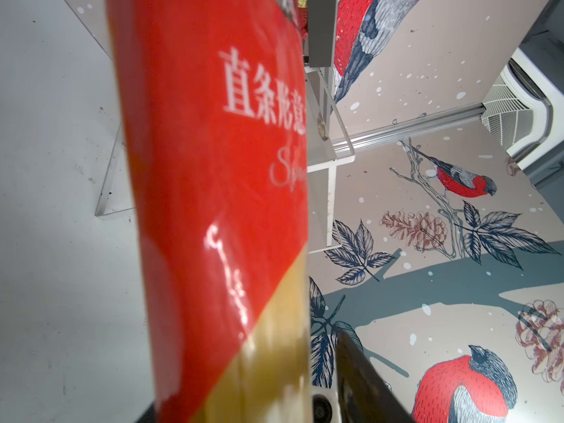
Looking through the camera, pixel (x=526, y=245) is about 62.7 cm away.
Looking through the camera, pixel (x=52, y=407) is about 22.4 cm away.
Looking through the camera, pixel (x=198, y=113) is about 4.9 cm away.
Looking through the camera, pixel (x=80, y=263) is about 28.3 cm away.
